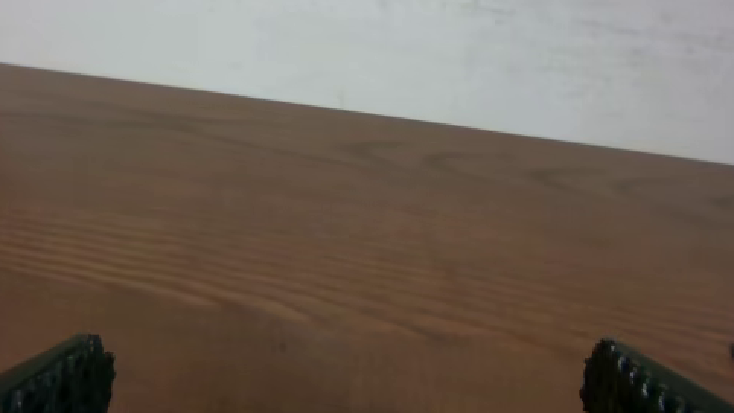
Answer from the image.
Prompt: Need depth of point x=349, y=319 from the camera.
A) 28 inches
B) 6 inches
C) 13 inches
D) 3 inches
Response: C

Prompt: how far is it point x=418, y=369 to point x=469, y=183
A) 4 inches
B) 9 inches
Response: B

Prompt: Determine whether point x=314, y=339 is positioned farther from the camera than point x=469, y=183.
A) Yes
B) No
Response: B

Prompt: How much farther from the viewer is point x=673, y=240 than point x=114, y=326?
A) 2 inches
B) 6 inches
C) 4 inches
D) 11 inches
Response: B

Prompt: Tell me the distance between the camera and point x=418, y=369.
A) 7 inches
B) 12 inches
Response: B

Prompt: Say the depth of point x=516, y=331.
A) 20 inches
B) 31 inches
C) 48 inches
D) 13 inches
Response: D

